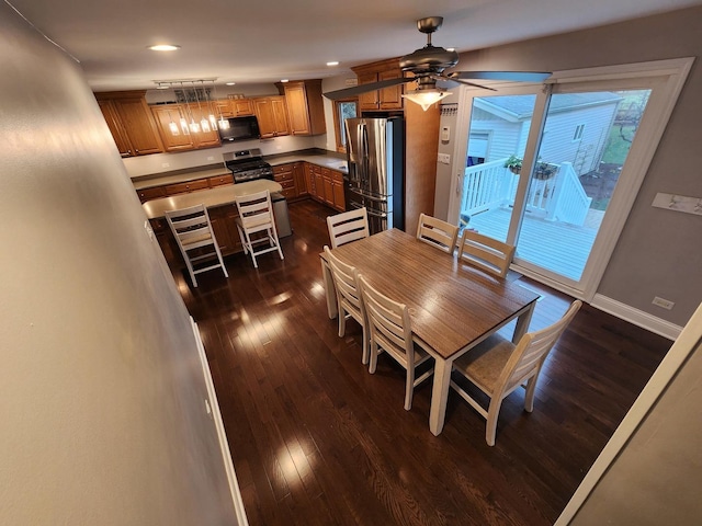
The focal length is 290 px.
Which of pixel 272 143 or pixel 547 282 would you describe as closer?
pixel 547 282

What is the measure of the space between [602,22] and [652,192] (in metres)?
1.31

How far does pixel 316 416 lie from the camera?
2059mm

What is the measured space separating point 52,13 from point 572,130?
3.65 metres

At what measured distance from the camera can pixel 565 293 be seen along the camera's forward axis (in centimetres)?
307

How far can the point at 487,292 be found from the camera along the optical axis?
1938mm

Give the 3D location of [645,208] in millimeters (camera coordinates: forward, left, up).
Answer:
(2354, -2368, 437)

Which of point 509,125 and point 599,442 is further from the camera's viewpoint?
point 509,125

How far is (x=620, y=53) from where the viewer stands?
2203 millimetres

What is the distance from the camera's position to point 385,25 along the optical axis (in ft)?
5.61

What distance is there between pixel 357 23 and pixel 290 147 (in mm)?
5044

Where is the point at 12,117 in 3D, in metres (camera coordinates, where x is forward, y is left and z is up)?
(0.65, 0.75, 0.32)

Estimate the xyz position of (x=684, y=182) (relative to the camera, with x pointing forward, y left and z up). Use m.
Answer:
(2.12, -2.42, 0.58)

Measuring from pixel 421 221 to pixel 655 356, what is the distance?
2121 millimetres

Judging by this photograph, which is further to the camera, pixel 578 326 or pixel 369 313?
pixel 578 326

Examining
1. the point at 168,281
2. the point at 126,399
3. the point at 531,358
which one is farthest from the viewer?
the point at 168,281

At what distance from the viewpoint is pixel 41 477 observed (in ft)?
1.13

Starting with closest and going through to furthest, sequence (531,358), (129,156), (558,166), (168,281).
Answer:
(531,358) < (168,281) < (558,166) < (129,156)

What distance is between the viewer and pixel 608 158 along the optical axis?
2.57m

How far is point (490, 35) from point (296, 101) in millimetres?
4268

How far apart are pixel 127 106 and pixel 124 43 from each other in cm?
380

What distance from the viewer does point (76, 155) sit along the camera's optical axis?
3.57ft

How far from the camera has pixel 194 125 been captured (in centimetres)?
405
